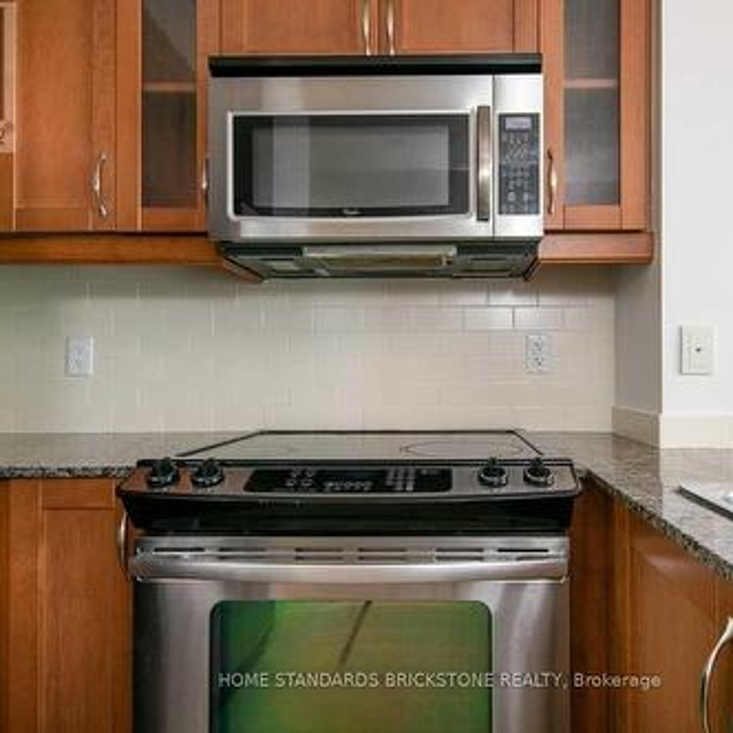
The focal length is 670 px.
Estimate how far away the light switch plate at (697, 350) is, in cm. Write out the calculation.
Edges: (697, 325), (697, 375)
Actual span ~ 12.2 cm
Span in pixels = 375 - 325 = 50 px
Depth = focal length * actual span / span in pixels = 670 * 12.2 / 50 = 163.5 cm
